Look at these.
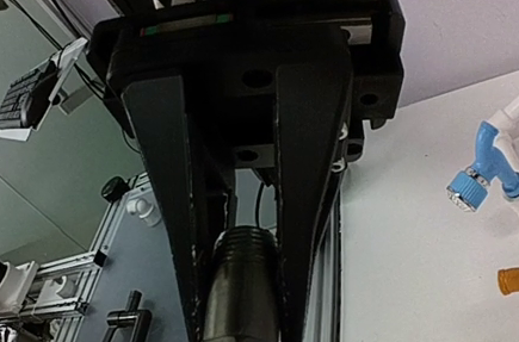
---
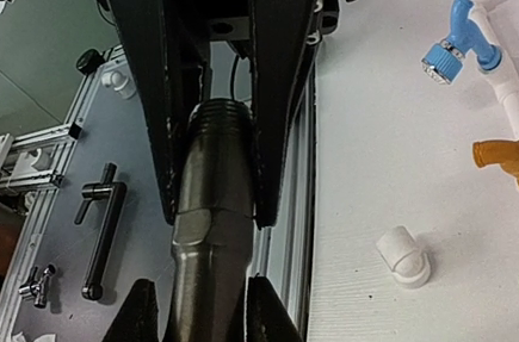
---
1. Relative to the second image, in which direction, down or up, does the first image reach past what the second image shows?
Up.
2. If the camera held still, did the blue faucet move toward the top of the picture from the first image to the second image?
Yes.
